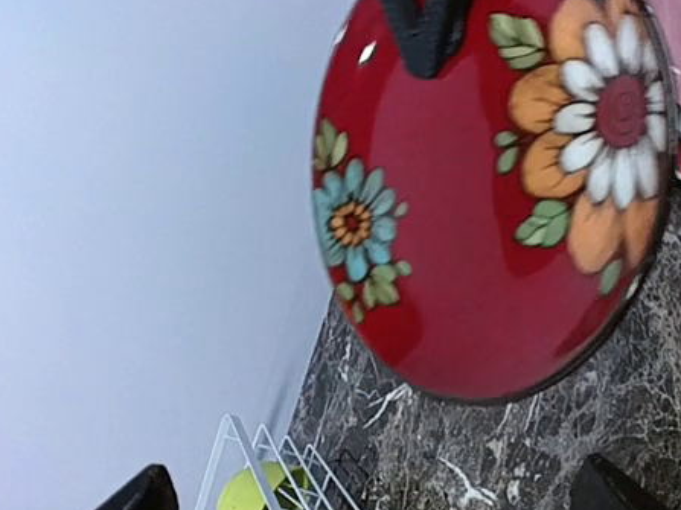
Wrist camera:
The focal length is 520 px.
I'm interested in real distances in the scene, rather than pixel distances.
Euclidean the spot at column 46, row 312–the spot at column 401, row 14: 55.5 cm
Euclidean the spot at column 628, row 396–the spot at column 520, row 364: 17.2 cm
Euclidean the spot at column 582, row 448–the spot at column 488, row 239: 19.4 cm
the spot at column 401, row 14 vs the spot at column 520, row 364 closest: the spot at column 520, row 364
the spot at column 46, row 312 distance from lens: 55.2 cm
the spot at column 488, row 239 distance from viewpoint: 16.1 cm
the spot at column 157, row 244 range from camera: 59.8 cm
